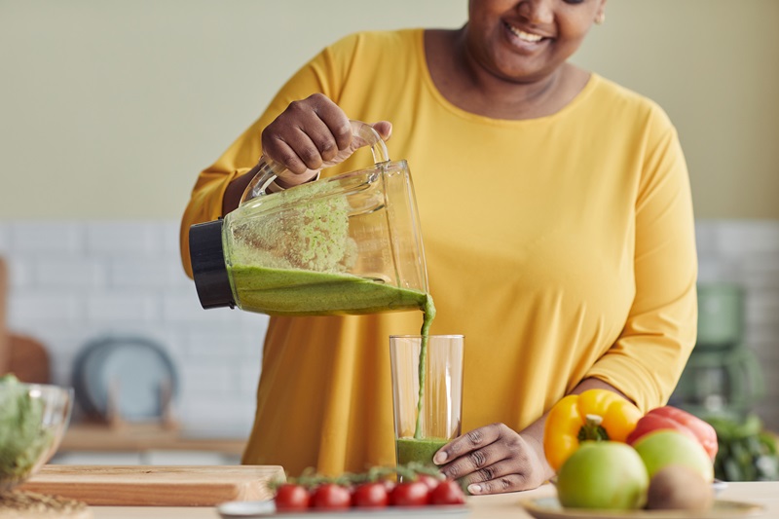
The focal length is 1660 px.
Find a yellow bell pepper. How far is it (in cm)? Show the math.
Pixel: (586, 423)
Endpoints: (543, 441), (632, 403)
Apparent span = √((632 - 543)² + (441 - 403)²) = 97 px
Actual span ≈ 9.2 cm
Depth = focal length · actual span / apparent span = 1660 · 9.2 / 97 = 157.4 cm
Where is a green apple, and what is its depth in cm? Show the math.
Pixel: (603, 477)
Endpoints: (557, 479), (649, 476)
Apparent span = √((649 - 557)² + (479 - 476)²) = 92 px
Actual span ≈ 7.4 cm
Depth = focal length · actual span / apparent span = 1660 · 7.4 / 92 = 133.5 cm
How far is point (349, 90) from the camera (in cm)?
195.3
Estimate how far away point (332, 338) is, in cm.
188.0
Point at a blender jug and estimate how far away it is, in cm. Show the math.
Pixel: (316, 243)
Endpoints: (192, 267), (418, 224)
Apparent span = √((418 - 192)² + (267 - 224)²) = 230 px
Actual span ≈ 22.5 cm
Depth = focal length · actual span / apparent span = 1660 · 22.5 / 230 = 162.4 cm
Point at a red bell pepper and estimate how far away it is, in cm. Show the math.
Pixel: (678, 425)
Endpoints: (639, 420), (716, 434)
Apparent span = √((716 - 639)² + (434 - 420)²) = 78 px
Actual span ≈ 7.2 cm
Depth = focal length · actual span / apparent span = 1660 · 7.2 / 78 = 153.2 cm
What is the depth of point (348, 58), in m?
1.953
